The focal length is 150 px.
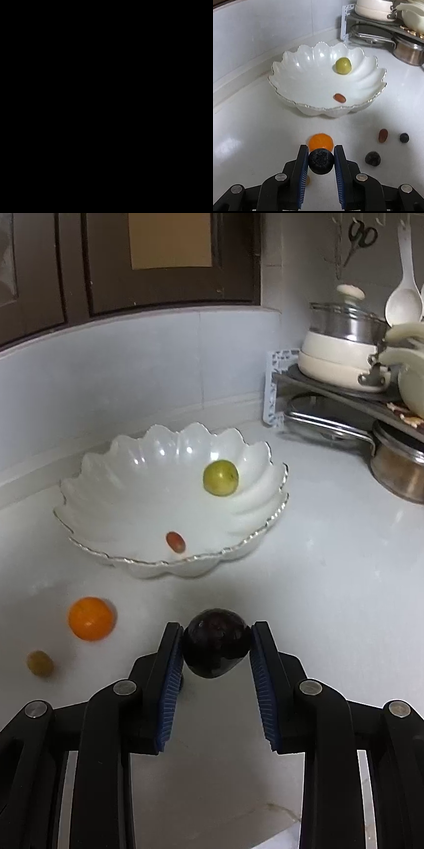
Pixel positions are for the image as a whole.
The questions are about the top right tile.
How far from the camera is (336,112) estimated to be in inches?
10.63

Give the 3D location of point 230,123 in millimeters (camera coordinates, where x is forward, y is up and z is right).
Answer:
(321, -43, -220)

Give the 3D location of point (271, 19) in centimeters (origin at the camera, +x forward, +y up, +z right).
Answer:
(37.8, 26.3, -14.3)

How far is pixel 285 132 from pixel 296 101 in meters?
0.079

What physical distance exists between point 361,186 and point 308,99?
0.980 ft

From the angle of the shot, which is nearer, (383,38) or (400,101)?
(400,101)

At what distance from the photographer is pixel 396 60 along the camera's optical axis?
0.507 meters

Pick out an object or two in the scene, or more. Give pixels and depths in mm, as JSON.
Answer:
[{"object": "small dark berry", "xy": [404, 138], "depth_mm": 267}, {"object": "reddish-brown fruit", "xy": [383, 135], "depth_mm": 274}, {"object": "white scalloped bowl", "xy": [298, 68], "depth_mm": 416}, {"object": "small dark blueberry-like fruit", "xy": [321, 162], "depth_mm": 104}, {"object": "green-yellow fruit", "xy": [343, 65], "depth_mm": 393}]

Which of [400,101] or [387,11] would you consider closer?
[400,101]

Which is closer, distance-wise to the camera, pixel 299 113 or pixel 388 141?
pixel 388 141

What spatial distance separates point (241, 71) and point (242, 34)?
0.111 m

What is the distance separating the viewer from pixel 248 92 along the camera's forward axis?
0.396 meters

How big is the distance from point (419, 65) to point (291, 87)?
502 millimetres

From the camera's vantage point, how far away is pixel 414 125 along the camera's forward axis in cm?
30.0

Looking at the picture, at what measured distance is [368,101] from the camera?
0.259 metres

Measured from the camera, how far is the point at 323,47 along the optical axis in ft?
1.442

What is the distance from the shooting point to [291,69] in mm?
400

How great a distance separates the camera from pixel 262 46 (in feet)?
1.357
